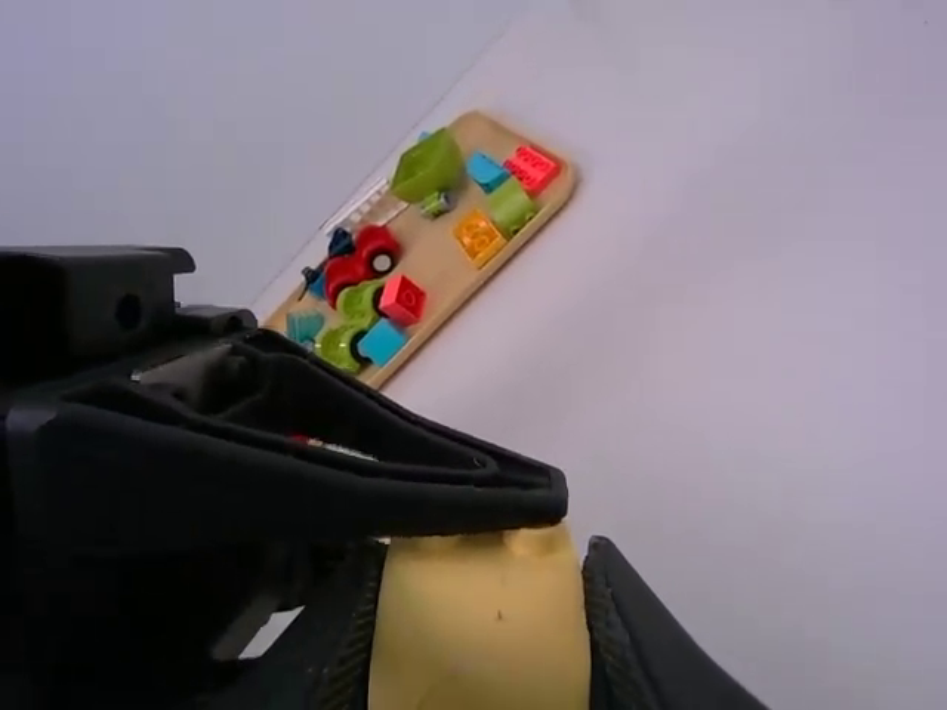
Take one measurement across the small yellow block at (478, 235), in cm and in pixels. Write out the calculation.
Actual span ≈ 3.1 cm
Opposite edges: (463, 249), (493, 224)
Apparent span = sqrt((493 - 463)^2 + (249 - 224)^2) = 39 px
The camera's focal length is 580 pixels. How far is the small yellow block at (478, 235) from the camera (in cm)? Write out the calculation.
Distance = focal length * actual span / apparent span = 580 * 3.1 / 39 = 46.1 cm
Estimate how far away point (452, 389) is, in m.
0.432
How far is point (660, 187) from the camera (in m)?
0.402
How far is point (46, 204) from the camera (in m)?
0.666
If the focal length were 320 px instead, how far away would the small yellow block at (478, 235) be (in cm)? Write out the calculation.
Distance = focal length * actual span / apparent span = 320 * 3.1 / 39 = 25.4 cm
